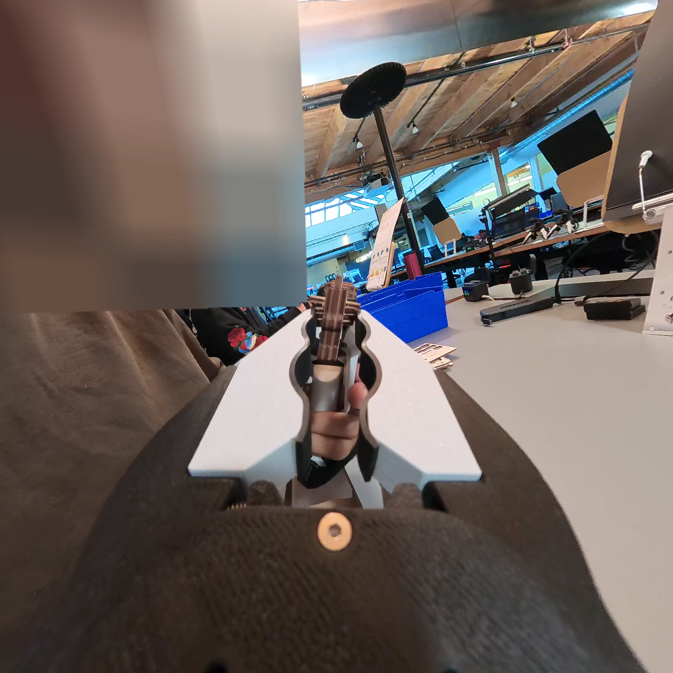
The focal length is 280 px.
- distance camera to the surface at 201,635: 0.04m
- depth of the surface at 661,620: 0.13m
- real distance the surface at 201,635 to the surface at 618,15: 5.12m
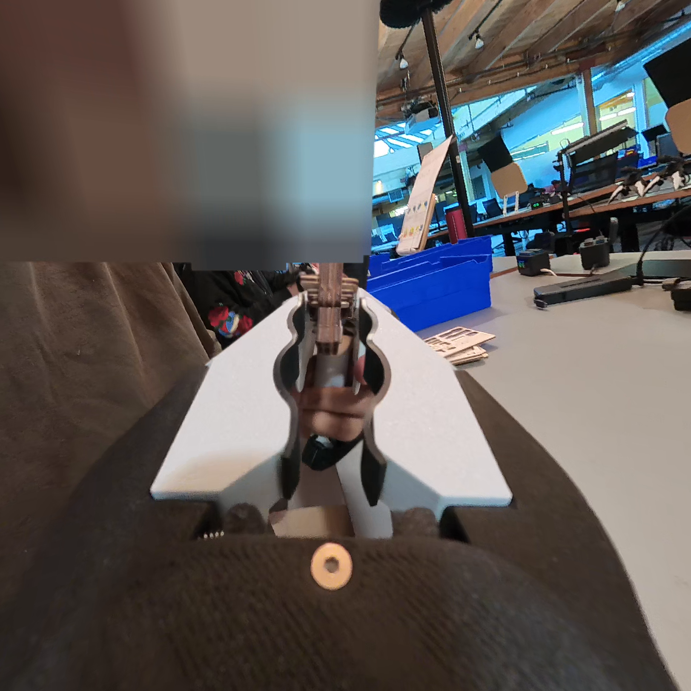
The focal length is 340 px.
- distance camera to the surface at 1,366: 0.18m
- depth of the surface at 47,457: 0.19m
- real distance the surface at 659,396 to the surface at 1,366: 0.47m
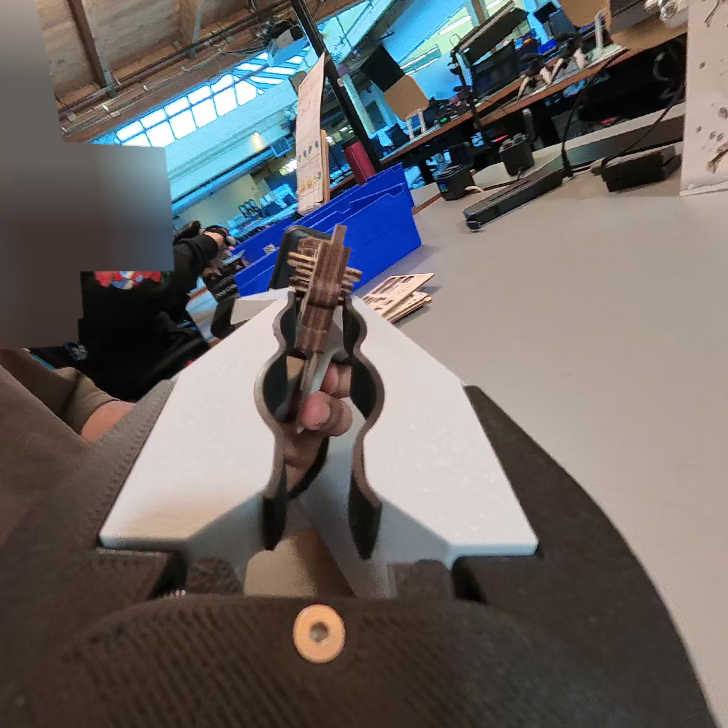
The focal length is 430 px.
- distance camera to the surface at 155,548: 0.06m
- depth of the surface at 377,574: 0.22m
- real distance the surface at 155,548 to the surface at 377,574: 0.18m
